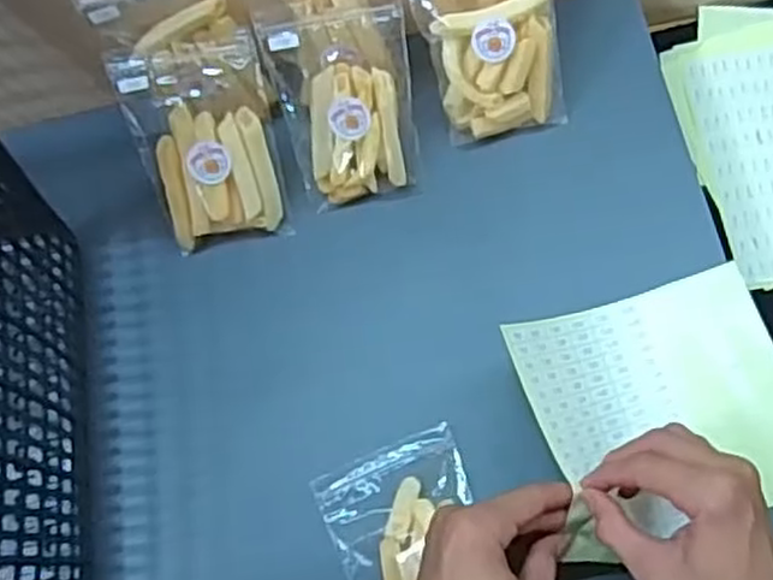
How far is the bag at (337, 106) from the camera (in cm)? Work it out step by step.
Edge pixels: (329, 10), (381, 194)
Actual size ≈ 13.5 cm
Size in pixels = sqrt((381 - 329)^2 + (194 - 10)^2) = 191 px
Focal length ≈ 850 px
Depth = focal length * actual size / size in pixels = 850 * 13.5 / 191 = 60.1 cm
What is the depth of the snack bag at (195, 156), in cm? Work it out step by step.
Edge pixels: (184, 40), (231, 238)
Actual size ≈ 14.2 cm
Size in pixels = sqrt((231 - 184)^2 + (238 - 40)^2) = 204 px
Depth = focal length * actual size / size in pixels = 850 * 14.2 / 204 = 59.2 cm
